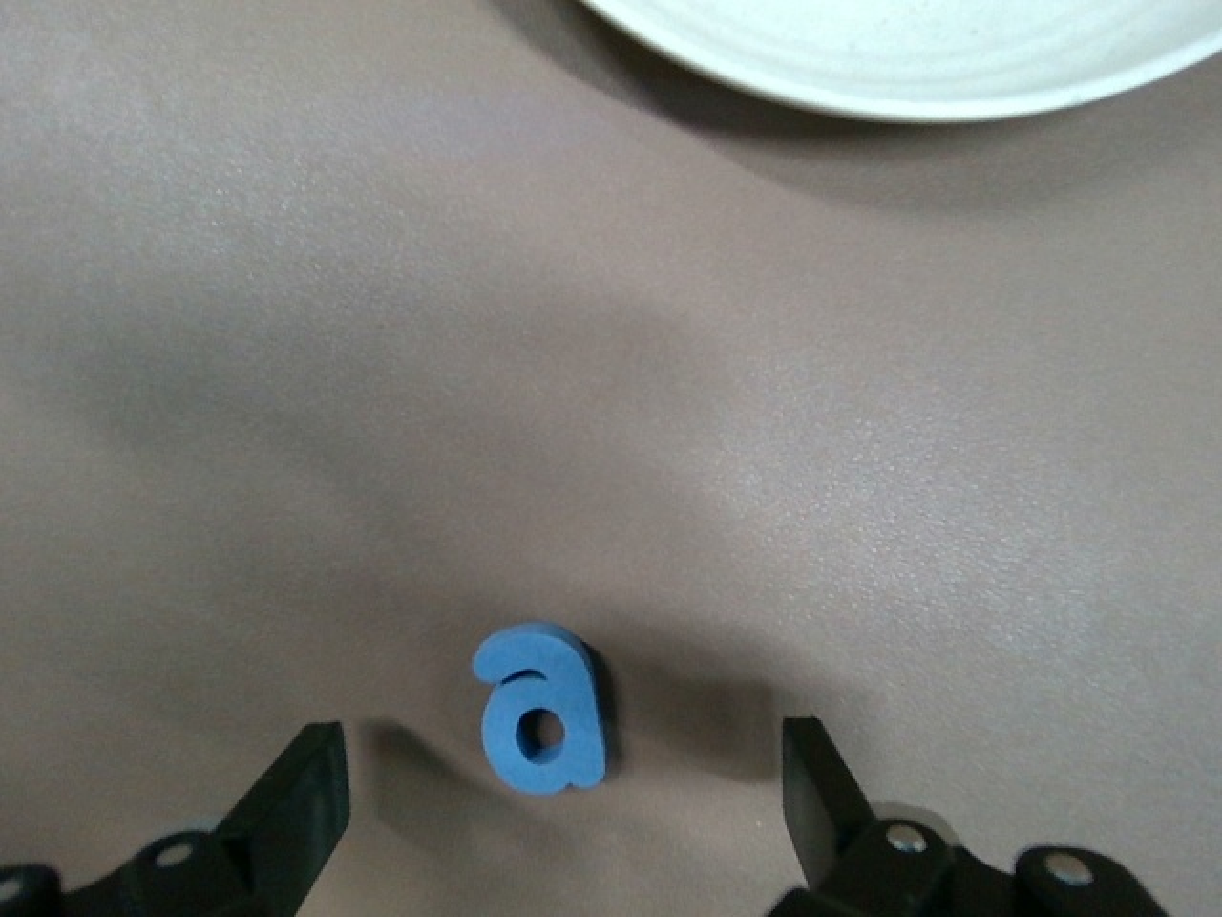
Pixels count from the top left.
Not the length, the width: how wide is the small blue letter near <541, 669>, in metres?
0.023 metres
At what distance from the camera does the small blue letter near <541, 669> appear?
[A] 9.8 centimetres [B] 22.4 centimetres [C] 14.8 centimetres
C
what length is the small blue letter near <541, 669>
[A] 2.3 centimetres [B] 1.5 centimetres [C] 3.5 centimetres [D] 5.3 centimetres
C
